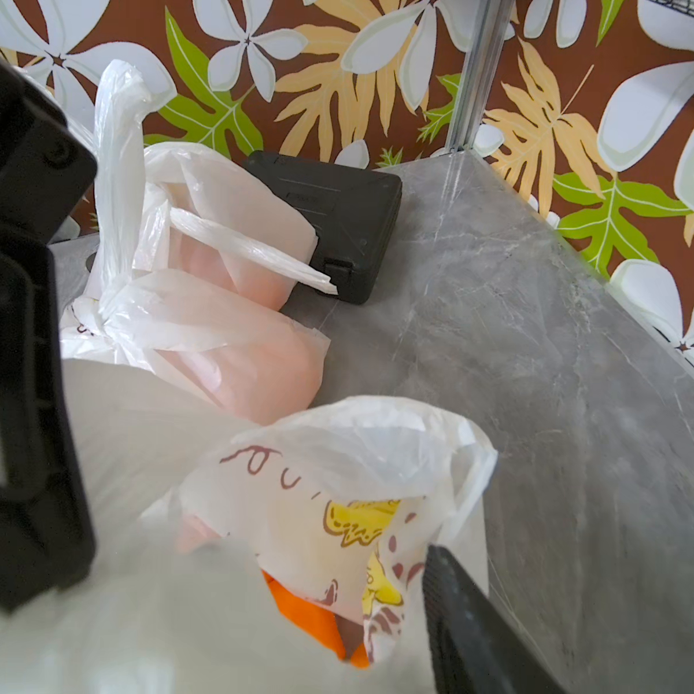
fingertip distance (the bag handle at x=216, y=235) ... 288 mm
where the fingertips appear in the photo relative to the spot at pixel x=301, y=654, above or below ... above
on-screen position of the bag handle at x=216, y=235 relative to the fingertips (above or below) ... above
